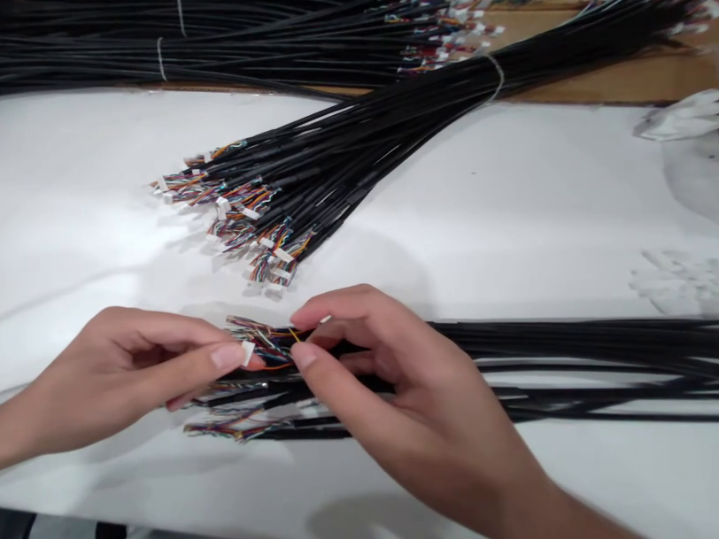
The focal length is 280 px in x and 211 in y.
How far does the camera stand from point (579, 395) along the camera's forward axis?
249 millimetres

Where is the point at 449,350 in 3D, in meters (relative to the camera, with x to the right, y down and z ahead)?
(0.029, 0.039, 0.128)

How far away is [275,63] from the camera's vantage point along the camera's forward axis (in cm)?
22.6

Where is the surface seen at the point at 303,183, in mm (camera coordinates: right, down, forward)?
(-39, -85, 205)

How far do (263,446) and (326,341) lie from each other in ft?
0.329

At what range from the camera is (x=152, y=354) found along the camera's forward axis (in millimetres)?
121

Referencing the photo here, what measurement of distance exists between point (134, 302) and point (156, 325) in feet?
0.281

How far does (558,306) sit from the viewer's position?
0.891 ft

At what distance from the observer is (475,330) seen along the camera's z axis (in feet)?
0.744

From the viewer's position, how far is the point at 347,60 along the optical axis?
250 millimetres

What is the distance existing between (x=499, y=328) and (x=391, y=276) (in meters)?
0.073

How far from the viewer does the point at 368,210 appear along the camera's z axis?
0.244 meters

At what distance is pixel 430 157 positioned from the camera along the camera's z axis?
0.936ft

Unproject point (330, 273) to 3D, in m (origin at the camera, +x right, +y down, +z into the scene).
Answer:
(-0.022, 0.004, 0.218)

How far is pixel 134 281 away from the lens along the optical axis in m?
0.166

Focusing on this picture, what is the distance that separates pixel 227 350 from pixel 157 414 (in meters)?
0.109

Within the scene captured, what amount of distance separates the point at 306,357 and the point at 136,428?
0.139 m
